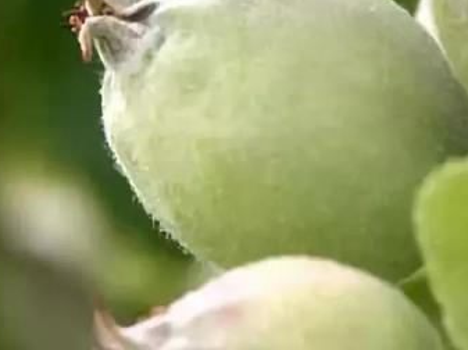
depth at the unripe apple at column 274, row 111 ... 21 cm
